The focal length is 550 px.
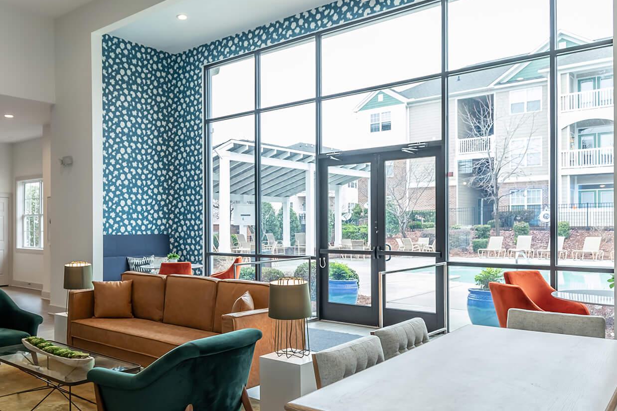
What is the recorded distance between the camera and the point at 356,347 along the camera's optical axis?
2.47 meters

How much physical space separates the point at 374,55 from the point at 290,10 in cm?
131

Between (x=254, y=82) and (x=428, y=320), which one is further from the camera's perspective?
(x=254, y=82)

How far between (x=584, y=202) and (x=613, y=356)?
11.2ft

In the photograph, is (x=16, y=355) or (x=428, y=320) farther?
(x=428, y=320)

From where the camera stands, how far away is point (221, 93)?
8402 mm

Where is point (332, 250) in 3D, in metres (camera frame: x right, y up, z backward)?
(0.26, -0.60, -7.38)

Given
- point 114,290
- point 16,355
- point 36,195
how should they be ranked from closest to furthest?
point 16,355 → point 114,290 → point 36,195

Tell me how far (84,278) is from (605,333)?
13.6 ft

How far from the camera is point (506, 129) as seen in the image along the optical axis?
622 centimetres

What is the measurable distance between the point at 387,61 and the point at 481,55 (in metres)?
1.08

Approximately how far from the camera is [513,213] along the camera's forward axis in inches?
242

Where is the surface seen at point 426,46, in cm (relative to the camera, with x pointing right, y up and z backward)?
(129, 181, -676)

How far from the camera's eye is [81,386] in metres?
4.41

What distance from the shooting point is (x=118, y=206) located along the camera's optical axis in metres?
7.46

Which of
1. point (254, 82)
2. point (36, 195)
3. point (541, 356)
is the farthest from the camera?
point (36, 195)

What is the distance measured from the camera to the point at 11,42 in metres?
6.79

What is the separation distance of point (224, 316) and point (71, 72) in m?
4.79

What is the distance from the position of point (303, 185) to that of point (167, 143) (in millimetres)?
2391

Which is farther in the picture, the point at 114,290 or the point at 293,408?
the point at 114,290

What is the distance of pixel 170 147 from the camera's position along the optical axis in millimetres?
8553

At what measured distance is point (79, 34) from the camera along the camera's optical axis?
22.9 feet

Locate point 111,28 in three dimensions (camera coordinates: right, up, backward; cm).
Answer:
(-248, 221, -670)
